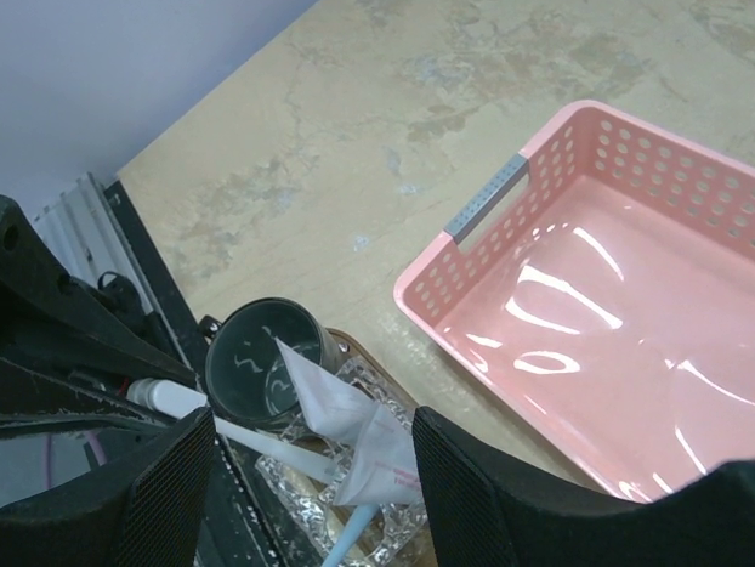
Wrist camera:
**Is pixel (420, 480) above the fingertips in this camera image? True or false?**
False.

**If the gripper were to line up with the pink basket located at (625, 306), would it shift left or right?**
I'm going with right.

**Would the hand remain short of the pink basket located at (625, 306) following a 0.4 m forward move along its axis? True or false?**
false

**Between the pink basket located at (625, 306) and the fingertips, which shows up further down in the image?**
In the image, the fingertips appear further down.

